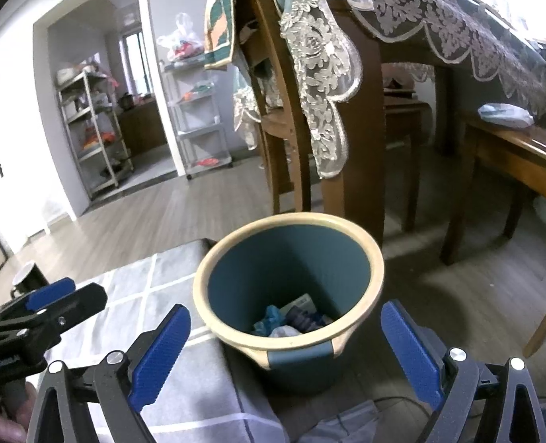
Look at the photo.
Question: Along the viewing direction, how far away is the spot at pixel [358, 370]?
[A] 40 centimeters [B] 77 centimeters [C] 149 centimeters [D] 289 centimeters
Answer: [A]

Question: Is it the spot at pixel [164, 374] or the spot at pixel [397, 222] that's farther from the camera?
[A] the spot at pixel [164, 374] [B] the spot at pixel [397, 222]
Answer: [B]

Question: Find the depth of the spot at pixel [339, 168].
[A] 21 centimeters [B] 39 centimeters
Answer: [B]

